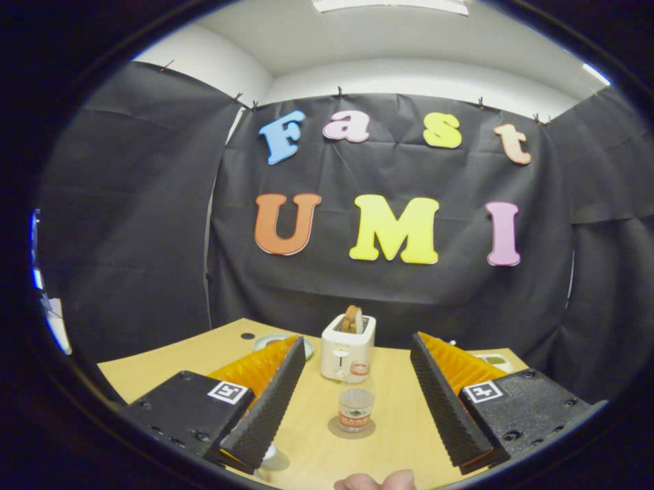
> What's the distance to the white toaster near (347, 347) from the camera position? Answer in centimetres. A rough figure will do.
Approx. 49 centimetres.
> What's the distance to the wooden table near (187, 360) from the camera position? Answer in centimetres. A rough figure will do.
Approx. 50 centimetres.
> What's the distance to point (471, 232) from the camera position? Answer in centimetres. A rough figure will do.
Approx. 74 centimetres.
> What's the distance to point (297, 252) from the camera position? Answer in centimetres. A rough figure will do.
Approx. 97 centimetres.
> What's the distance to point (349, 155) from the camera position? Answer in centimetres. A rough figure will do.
Approx. 98 centimetres.
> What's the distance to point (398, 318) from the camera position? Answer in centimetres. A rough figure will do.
Approx. 79 centimetres.
